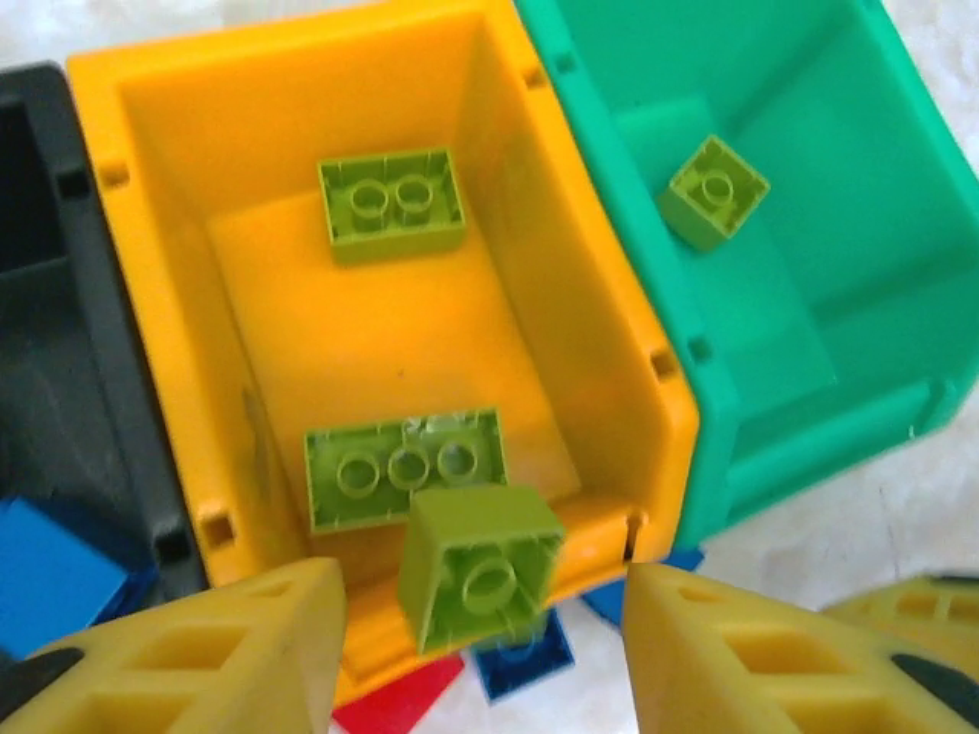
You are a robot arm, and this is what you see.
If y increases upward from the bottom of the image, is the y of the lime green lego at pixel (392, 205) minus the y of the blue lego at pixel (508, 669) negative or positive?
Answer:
positive
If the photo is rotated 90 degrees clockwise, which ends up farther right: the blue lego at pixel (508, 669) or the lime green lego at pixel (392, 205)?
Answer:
the lime green lego
